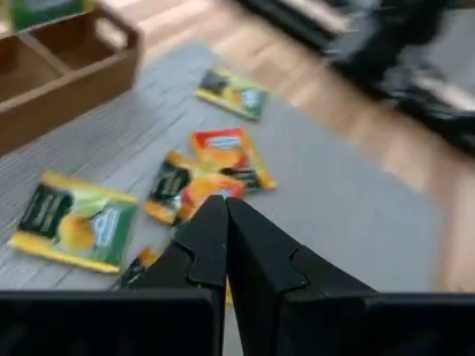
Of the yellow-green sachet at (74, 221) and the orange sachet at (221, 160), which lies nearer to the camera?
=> yellow-green sachet
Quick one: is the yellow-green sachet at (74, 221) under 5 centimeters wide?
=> no
